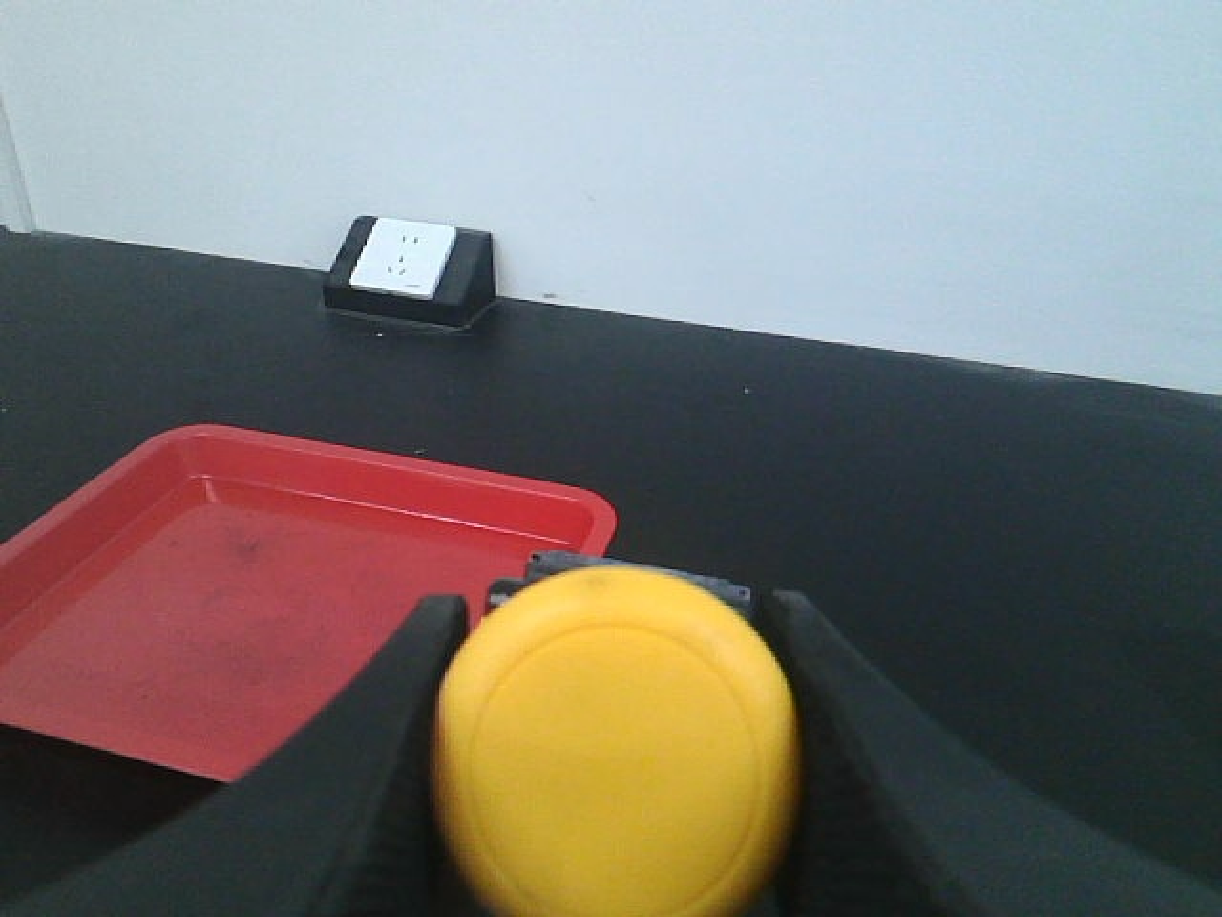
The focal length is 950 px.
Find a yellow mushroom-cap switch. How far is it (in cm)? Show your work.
Location: (617, 749)
Endpoints: (436, 742), (797, 742)
Size in the image = 797 - 436 = 361 px
Real size ≈ 3.8 cm
Distance from the camera = focal length · real size / size in the image = 950 · 3.8 / 361 = 10.0 cm
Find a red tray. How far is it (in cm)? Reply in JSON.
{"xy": [197, 600], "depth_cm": 55.7}
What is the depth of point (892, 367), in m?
0.868
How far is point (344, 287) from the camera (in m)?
0.927
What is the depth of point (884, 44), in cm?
78.0
